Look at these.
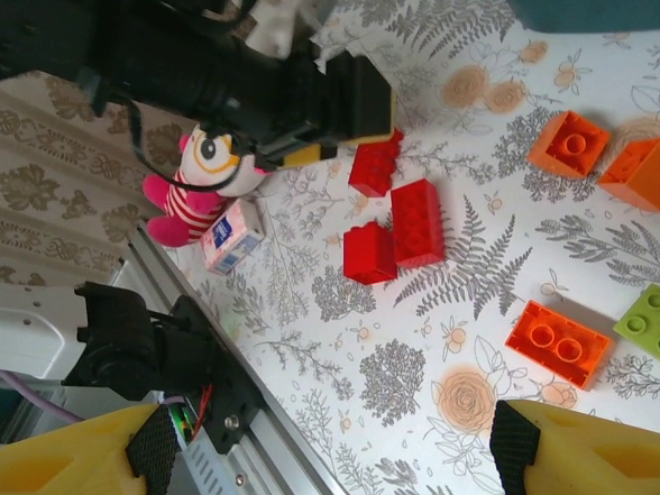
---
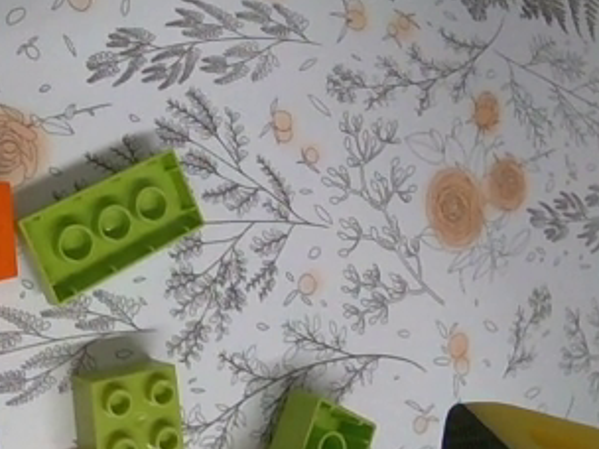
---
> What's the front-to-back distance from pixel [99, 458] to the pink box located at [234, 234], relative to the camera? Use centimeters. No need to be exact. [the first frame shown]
Around 40cm.
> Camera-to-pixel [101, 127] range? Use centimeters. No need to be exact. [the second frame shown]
Around 28cm.
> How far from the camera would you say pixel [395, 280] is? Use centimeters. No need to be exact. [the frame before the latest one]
Around 36cm.
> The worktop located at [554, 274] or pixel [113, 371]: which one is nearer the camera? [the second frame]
Pixel [113, 371].
